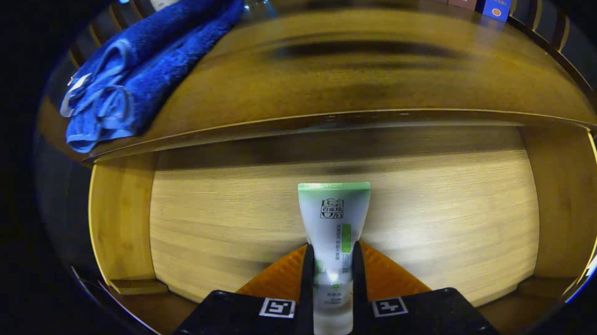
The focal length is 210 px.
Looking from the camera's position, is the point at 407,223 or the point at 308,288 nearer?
the point at 308,288

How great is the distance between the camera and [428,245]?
0.134 meters

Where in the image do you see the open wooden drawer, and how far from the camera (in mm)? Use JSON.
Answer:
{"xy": [217, 227], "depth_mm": 192}

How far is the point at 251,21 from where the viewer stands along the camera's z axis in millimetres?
125

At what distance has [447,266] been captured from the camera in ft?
0.399

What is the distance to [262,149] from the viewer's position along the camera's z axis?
21.3 centimetres

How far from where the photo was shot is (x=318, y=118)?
0.229 ft

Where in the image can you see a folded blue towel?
[142, 70]

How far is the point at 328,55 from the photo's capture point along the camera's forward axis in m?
0.081

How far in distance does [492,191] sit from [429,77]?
164 mm

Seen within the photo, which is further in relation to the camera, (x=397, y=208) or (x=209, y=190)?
(x=209, y=190)

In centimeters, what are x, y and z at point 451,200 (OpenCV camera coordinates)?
(13.3, 3.4, 14.2)

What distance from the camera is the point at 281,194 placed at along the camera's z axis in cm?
18.8

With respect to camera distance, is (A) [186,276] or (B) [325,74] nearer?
(B) [325,74]

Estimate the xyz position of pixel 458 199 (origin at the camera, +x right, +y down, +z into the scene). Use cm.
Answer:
(14.0, 3.4, 14.0)

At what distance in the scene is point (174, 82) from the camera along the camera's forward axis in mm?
98

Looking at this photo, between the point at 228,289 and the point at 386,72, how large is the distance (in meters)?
0.236

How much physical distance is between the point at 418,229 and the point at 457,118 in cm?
12.4

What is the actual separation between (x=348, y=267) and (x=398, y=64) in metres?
0.140
